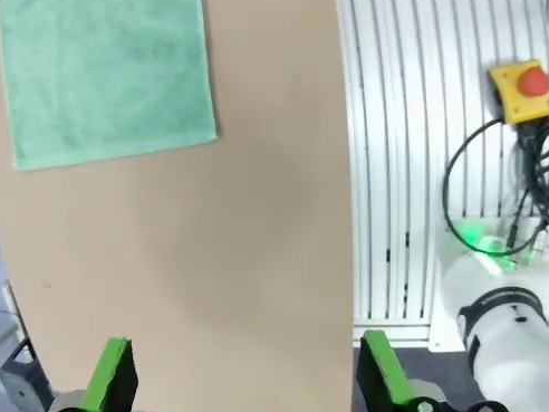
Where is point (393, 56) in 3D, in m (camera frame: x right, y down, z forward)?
(0.172, -0.215, 0.540)

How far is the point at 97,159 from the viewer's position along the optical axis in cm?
51.4

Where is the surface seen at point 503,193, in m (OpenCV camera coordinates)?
(0.356, -0.024, 0.561)

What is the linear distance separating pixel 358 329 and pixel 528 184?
1.224ft

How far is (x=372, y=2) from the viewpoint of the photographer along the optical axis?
1.724ft

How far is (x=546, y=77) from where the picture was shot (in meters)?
0.411

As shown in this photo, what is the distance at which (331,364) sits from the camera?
0.538 metres

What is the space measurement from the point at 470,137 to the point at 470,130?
0.012 meters

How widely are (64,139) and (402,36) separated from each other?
19.72 inches

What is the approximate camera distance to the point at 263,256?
510 millimetres

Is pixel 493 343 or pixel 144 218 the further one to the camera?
pixel 144 218

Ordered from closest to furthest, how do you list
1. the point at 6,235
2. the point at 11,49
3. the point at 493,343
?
the point at 493,343, the point at 11,49, the point at 6,235

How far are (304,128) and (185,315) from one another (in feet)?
1.025

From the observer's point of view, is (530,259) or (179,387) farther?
(179,387)

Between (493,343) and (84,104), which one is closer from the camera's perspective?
(493,343)

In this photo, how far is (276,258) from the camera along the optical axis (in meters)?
0.507

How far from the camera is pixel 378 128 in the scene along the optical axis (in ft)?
1.890

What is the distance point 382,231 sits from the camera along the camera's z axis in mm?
619

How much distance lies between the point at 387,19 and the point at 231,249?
391 mm

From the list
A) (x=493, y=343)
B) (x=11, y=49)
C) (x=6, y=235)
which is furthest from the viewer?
(x=6, y=235)

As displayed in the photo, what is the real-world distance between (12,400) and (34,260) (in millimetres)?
1521

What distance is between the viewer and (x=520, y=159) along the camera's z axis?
542 mm

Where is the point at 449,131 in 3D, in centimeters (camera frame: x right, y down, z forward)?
(25.7, -11.2, 55.4)
